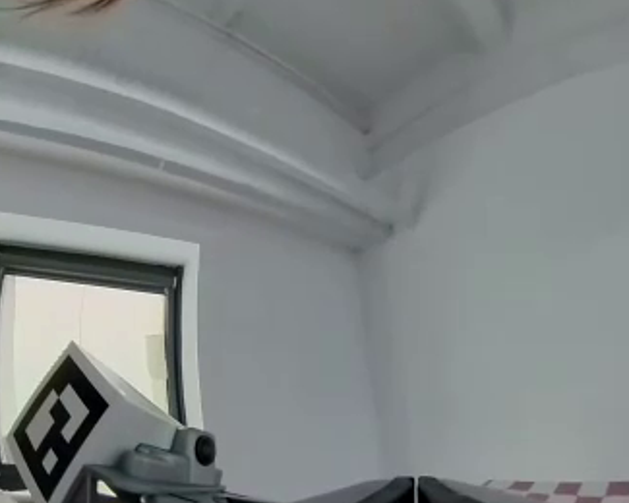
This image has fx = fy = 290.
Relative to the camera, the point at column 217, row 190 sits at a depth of 55.3 in.
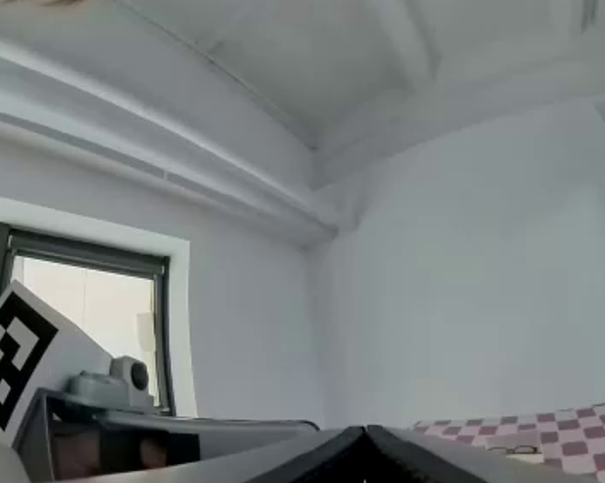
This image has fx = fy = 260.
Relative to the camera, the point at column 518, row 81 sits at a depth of 60.9 in.
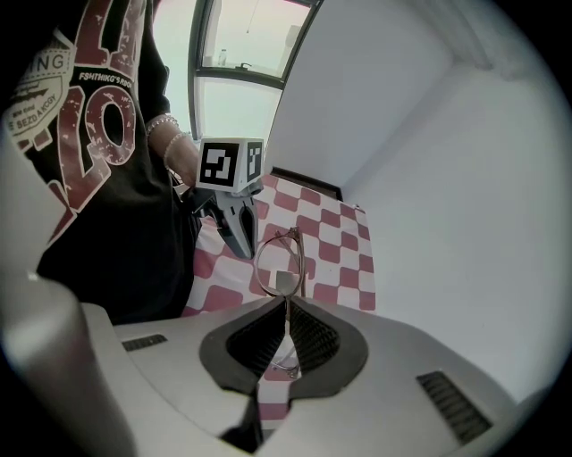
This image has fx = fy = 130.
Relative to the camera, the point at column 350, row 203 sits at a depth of 59.7 in.
